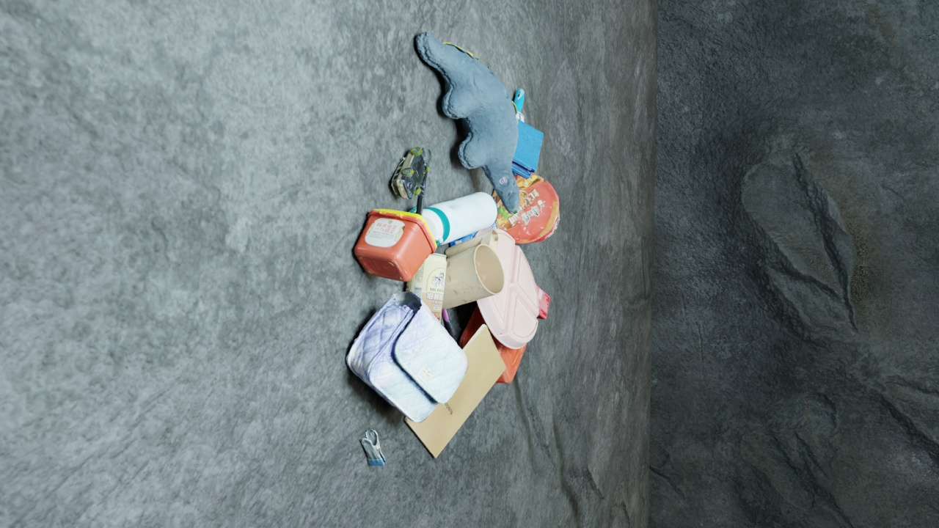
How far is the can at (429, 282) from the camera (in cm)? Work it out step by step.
Edges: (443, 254), (437, 318)
Physical size ≈ 9.9 cm
Size in pixels = sqrt((443 - 437)^2 + (318 - 254)^2) = 64 px
Focal length ≈ 670 px
Depth = focal length * physical size / size in pixels = 670 * 9.9 / 64 = 103.6 cm
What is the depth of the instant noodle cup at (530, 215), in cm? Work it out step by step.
Edges: (519, 175), (519, 244)
Physical size ≈ 13.9 cm
Size in pixels = 244 - 175 = 69 px
Depth = focal length * physical size / size in pixels = 670 * 13.9 / 69 = 135.0 cm
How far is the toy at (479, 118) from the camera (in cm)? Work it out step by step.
Edges: (445, 43), (512, 213)
Physical size ≈ 30.8 cm
Size in pixels = sqrt((512 - 445)^2 + (213 - 43)^2) = 183 px
Depth = focal length * physical size / size in pixels = 670 * 30.8 / 183 = 112.8 cm
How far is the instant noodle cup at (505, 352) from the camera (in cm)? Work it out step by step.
Edges: (464, 328), (517, 371)
Physical size ≈ 13.1 cm
Size in pixels = sqrt((517 - 464)^2 + (371 - 328)^2) = 68 px
Depth = focal length * physical size / size in pixels = 670 * 13.1 / 68 = 129.1 cm
